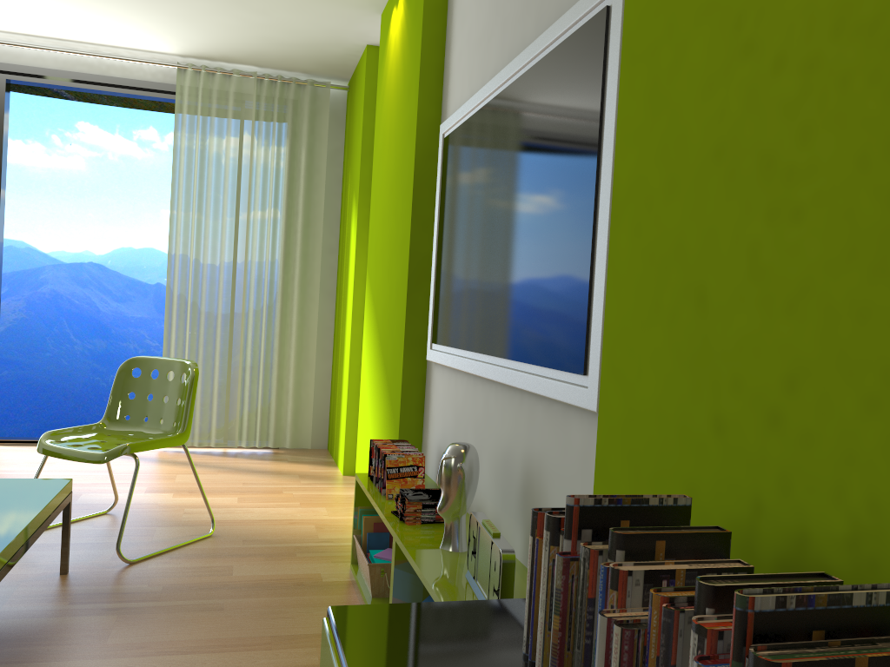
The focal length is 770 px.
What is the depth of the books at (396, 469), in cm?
284.0
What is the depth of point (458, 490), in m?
2.088
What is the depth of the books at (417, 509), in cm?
244.7
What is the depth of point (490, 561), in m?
1.750
